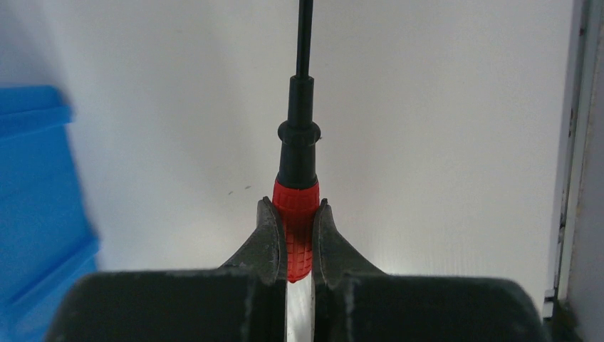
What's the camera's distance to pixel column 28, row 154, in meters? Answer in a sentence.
Pixel column 28, row 154 sits 0.239 m from the camera.
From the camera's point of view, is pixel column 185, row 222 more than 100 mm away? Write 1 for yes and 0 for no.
1
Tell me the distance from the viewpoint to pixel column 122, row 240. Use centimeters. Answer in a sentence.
Pixel column 122, row 240 has a depth from the camera of 33.0 cm.
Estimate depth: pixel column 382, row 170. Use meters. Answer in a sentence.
The distance from the camera to pixel column 382, row 170 is 0.291 m.
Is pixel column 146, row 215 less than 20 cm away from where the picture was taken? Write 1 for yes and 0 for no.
0
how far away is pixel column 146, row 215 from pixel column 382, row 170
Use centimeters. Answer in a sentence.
Taking depth into account, pixel column 382, row 170 and pixel column 146, row 215 are 24.4 cm apart.
